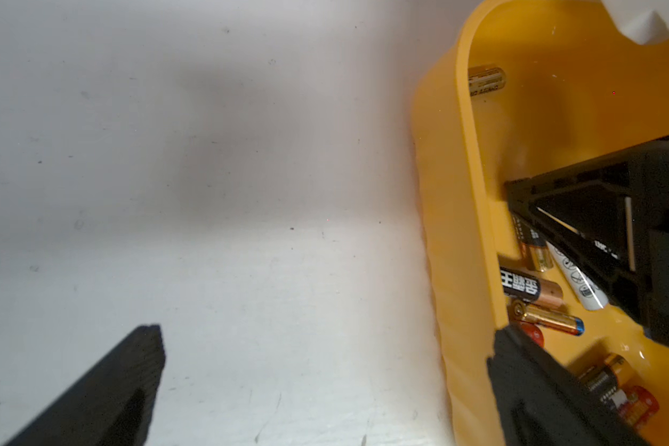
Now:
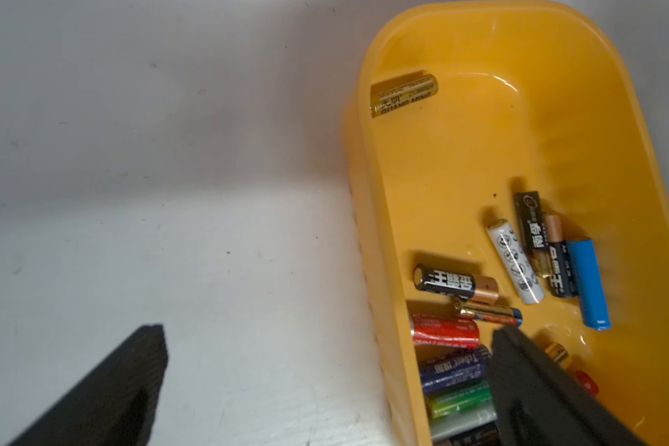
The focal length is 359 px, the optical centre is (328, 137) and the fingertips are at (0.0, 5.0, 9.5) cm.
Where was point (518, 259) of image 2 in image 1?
[578, 267]
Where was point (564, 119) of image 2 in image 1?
[630, 122]
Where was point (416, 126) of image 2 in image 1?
[485, 118]
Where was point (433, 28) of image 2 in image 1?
[514, 15]
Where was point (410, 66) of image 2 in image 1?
[479, 57]
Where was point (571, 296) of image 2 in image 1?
[629, 306]
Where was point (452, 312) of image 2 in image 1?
[514, 315]
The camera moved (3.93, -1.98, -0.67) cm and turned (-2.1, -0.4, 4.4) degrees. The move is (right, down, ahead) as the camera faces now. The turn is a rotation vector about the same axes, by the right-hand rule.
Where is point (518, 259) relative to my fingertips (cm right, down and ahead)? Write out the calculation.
In image 1: (578, 267)
Lens distortion: small
Corrected for the turn = (578, 267) rotated by (2.1, 0.4, -4.4) degrees = (588, 234)
Parallax in x = 588 - 518 = 70 px
Pixels from centre = 588 - 328 = 260 px
Depth = (focal length × move right - pixels from centre × move ahead) / parallax = (359 × 3.93 - 260 × (-0.67)) / 70 = (1410.87 - (-174.2)) / 70 = 1585.07 / 70 = 22.6 cm
Right of the camera ≈ 11.9 cm
Down from the camera ≈ 7.2 cm
Offset = (right, down, depth) - fingertips = (11.9, 7.2, 22.6) - (0.0, 5.0, 9.5) = (11.9, 2.2, 13.1) cm
Between the fingers? no
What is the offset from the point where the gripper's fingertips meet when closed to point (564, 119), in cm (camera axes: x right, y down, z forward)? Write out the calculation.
In image 1: (630, 122)
Lens distortion: small
Corrected for the turn = (630, 122) rotated by (2.1, 0.4, -4.4) degrees = (633, 85)
Parallax in x = 633 - 564 = 69 px
Pixels from centre = 633 - 328 = 305 px
Depth = (focal length × move right - pixels from centre × move ahead) / parallax = (359 × 3.93 - 305 × (-0.67)) / 69 = (1410.87 - (-204.35)) / 69 = 1615.22 / 69 = 23.4 cm
Right of the camera = (x - centre x) × depth / focal length = (564 - 328) × 23.4 / 359 = 15.4 cm
Down from the camera = (y - centre y) × depth / focal length = (119 - 137) × 23.4 / 359 = -1.2 cm
Offset = (right, down, depth) - fingertips = (15.4, -1.2, 23.4) - (0.0, 5.0, 9.5) = (15.4, -6.2, 13.9) cm
Between the fingers? no
